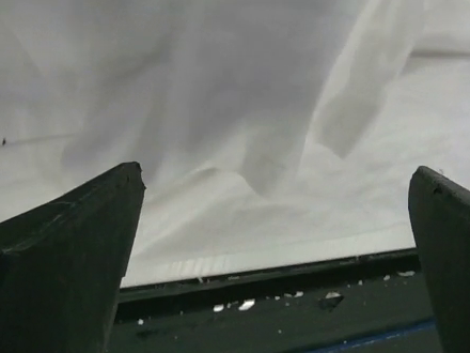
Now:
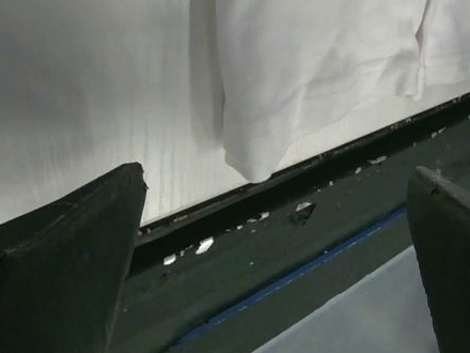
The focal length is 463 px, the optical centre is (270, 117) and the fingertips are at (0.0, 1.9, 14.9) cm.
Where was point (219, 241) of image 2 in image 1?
[258, 304]
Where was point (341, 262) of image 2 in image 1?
out of view
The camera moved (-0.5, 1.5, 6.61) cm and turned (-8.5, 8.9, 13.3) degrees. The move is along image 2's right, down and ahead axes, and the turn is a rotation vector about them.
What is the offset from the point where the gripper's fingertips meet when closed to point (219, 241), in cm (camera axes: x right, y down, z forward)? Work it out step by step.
Same point in image 1: (258, 304)
Lens distortion: small
Corrected for the turn = (258, 304) rotated by (8.5, -8.9, -13.3) degrees = (222, 236)
Disparity in y = 236 - 241 = -5 px, too small to triangulate
Depth by eye: about 22.6 cm
Right of the camera = (x - centre x) * depth / focal length = (219 - 270) * 22.6 / 463 = -2.5 cm
Down from the camera = (y - centre y) * depth / focal length = (241 - 117) * 22.6 / 463 = 6.1 cm
Offset = (right, down, depth) - fingertips = (-2.5, 6.1, 22.6) - (0.0, 1.9, 14.9) = (-2.5, 4.2, 7.7) cm
If I closed now, would that point be between the fingertips? no
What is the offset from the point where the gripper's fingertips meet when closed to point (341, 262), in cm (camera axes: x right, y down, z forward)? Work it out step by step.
Same point in image 1: out of view, so can't triangulate
Depth by eye: about 31.6 cm
Right of the camera = (x - centre x) * depth / focal length = (341 - 270) * 31.6 / 463 = 4.8 cm
Down from the camera = (y - centre y) * depth / focal length = (262 - 117) * 31.6 / 463 = 9.9 cm
Offset = (right, down, depth) - fingertips = (4.8, 9.9, 31.6) - (0.0, 1.9, 14.9) = (4.8, 8.0, 16.7) cm
If I closed now, would that point be between the fingertips? no
